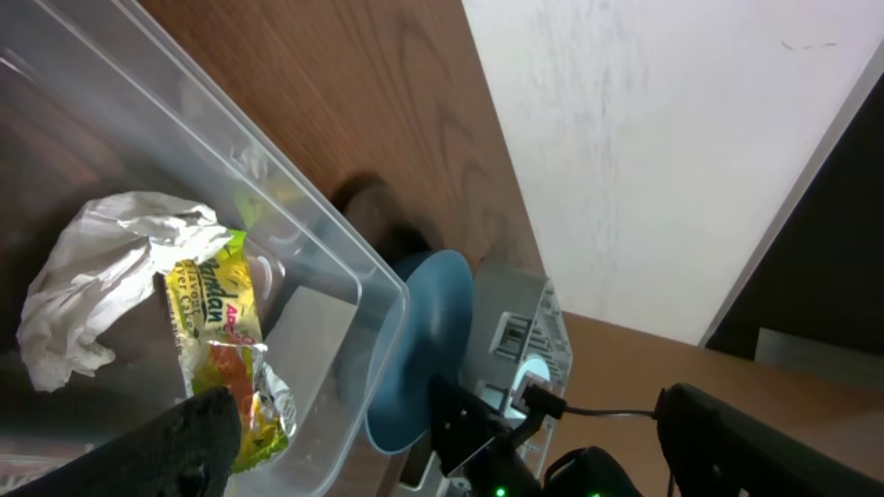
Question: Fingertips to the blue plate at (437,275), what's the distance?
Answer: 38.9 centimeters

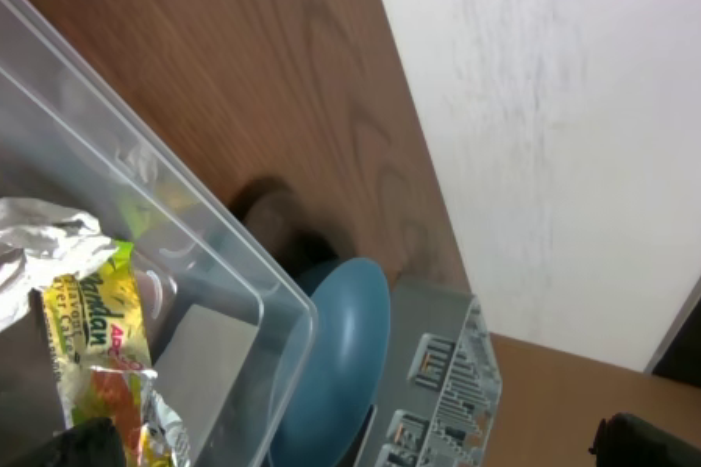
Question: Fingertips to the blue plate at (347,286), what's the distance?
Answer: 38.2 centimeters

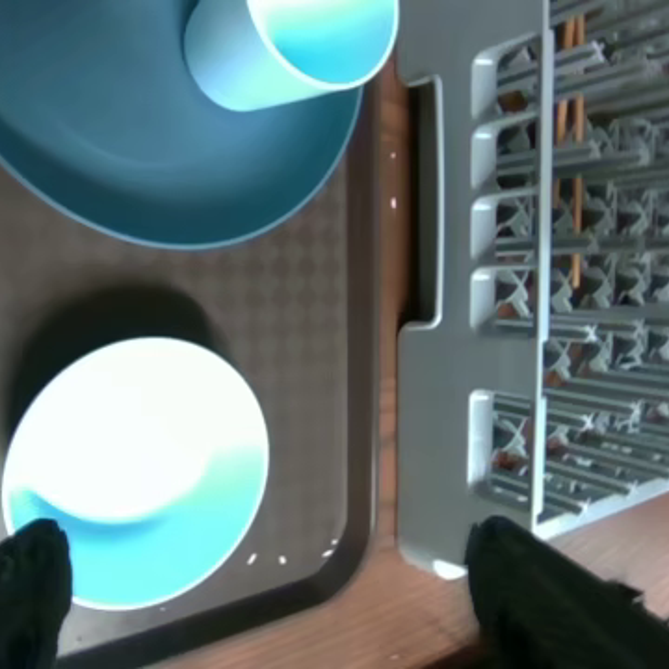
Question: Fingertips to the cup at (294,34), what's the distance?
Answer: 26.7 centimeters

